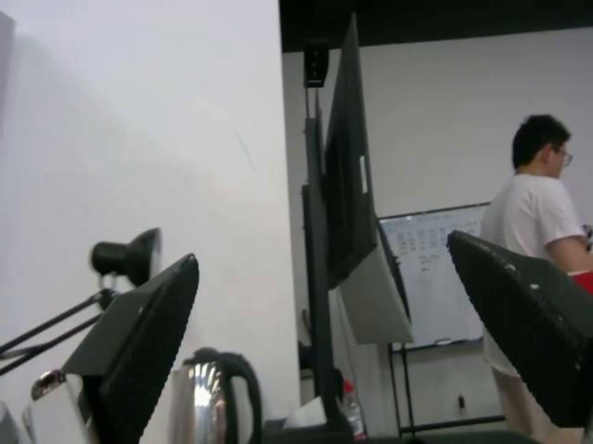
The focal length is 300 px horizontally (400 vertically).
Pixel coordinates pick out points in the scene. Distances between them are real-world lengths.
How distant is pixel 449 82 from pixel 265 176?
10.892ft

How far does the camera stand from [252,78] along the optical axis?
963mm

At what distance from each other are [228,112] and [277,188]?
244 millimetres

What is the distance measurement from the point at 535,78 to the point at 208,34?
3955 mm

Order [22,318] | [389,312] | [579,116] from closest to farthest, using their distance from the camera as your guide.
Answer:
[22,318] < [389,312] < [579,116]

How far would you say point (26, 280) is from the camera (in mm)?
848

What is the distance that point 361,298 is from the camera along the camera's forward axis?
6.404 ft

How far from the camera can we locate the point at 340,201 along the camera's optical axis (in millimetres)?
1027

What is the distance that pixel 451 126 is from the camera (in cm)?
328.8

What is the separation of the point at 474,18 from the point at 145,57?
3.924 meters

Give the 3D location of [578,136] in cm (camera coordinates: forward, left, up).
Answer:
(319.9, -303.0, 71.7)

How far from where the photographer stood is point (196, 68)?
969 mm

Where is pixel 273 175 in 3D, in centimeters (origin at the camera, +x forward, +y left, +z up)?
(90.3, 6.6, 11.2)

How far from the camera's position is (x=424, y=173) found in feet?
10.358

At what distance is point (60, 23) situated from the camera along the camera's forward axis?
0.998 m

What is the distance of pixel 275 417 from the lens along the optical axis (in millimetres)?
784

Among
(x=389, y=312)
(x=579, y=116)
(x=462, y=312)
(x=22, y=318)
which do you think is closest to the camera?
(x=22, y=318)

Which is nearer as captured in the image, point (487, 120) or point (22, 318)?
point (22, 318)

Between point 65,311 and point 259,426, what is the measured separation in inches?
21.47

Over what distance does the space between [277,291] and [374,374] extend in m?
2.257

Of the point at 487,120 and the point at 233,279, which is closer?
the point at 233,279

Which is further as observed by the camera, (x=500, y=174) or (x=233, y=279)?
(x=500, y=174)

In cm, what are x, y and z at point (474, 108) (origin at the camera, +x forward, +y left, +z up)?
(333.8, -198.9, 98.4)
